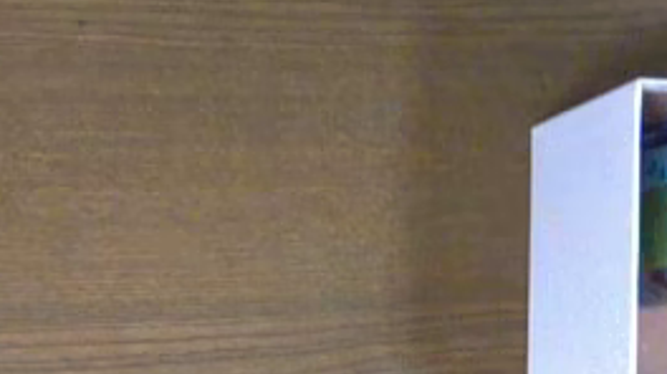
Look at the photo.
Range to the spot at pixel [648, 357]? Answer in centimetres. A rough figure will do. about 44 cm
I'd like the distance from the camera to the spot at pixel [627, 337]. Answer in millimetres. about 336 mm
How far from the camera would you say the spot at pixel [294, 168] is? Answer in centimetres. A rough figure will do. about 42 cm
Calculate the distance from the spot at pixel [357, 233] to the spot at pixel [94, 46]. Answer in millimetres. about 162 mm
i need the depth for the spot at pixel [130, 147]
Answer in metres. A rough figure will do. about 0.40 m
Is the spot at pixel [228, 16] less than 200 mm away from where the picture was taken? no
